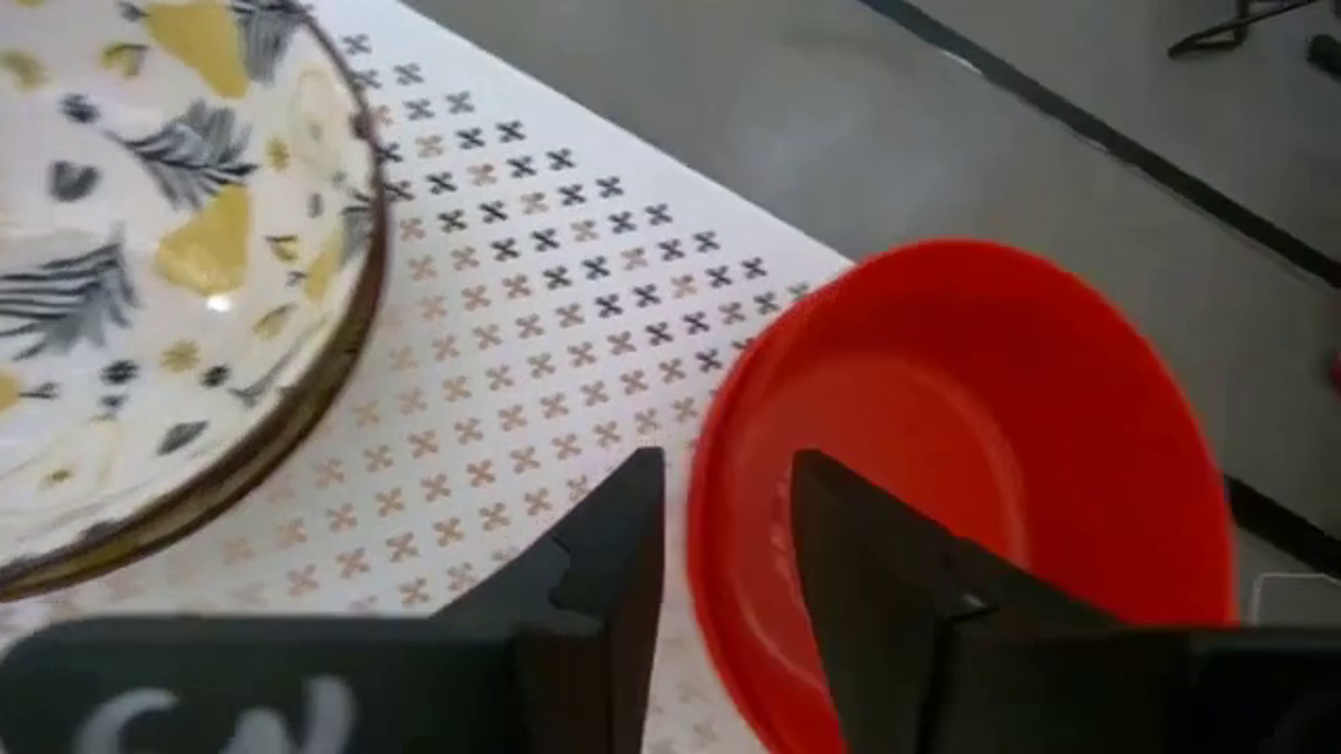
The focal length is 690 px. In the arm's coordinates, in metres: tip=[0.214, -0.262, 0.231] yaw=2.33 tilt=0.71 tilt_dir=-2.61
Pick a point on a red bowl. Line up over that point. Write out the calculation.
Red bowl: pixel (985, 503)
Spot straight below the gripper: (681, 527)
Error right in the picture ~ 0.096 m
Error up in the picture ~ 0.012 m
Picture right, in the arm's axes = (cos(yaw), sin(yaw)) = (cos(2.33), sin(2.33)) = (-0.688, 0.725)
Picture up, in the arm's axes = (-sin(yaw), cos(yaw)) = (-0.725, -0.688)
Move = error right * picture right + error up * picture up = 0.096 * (-0.688, 0.725) + 0.012 * (-0.725, -0.688) = (-0.075, 0.061) m
Target = tip + move = (0.214, -0.262) + (-0.075, 0.061) = (0.139, -0.201) m
Distance to move = sqrt((-0.075)**2 + 0.061**2) = 0.097 m
Already lined up (within 0.02 m)? 0.097 >= 0.02, so no
